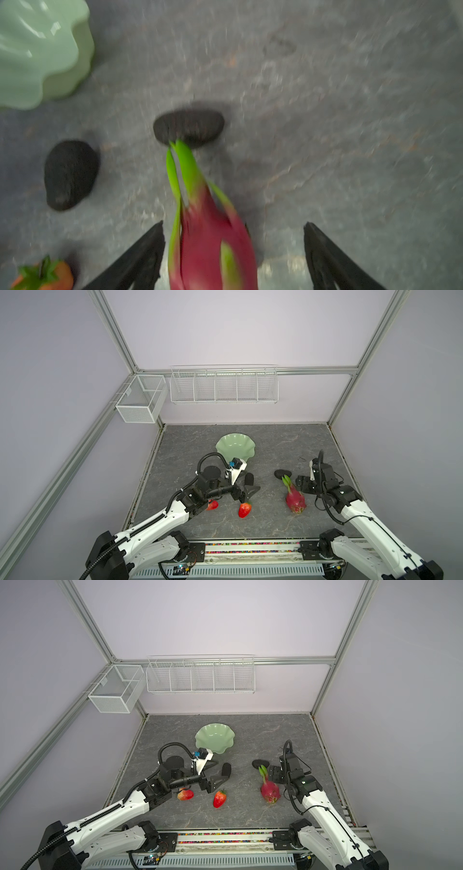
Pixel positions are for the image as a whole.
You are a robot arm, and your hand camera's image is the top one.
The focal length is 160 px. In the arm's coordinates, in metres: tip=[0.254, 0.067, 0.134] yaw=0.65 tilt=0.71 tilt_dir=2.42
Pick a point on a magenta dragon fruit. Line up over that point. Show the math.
Magenta dragon fruit: pixel (212, 248)
Where the gripper would land: (247, 202)
Gap right in the picture ≈ -0.024 m
Gap up in the picture ≈ -0.025 m
Picture right, in the arm's axes = (cos(yaw), sin(yaw)) = (cos(0.65), sin(0.65)) = (0.796, 0.605)
Picture up, in the arm's axes = (-sin(yaw), cos(yaw)) = (-0.605, 0.796)
Move = gap right × picture right + gap up × picture up = -0.024 × (0.796, 0.605) + (-0.025) × (-0.605, 0.796) = (-0.004, -0.034) m
Goal = tip + move = (0.254, 0.067) + (-0.004, -0.034) = (0.250, 0.033) m
Distance to move = √((-0.004)² + (-0.034)²) = 0.034 m
Lined up already (within 0.02 m)? 0.034 ≥ 0.02, so no
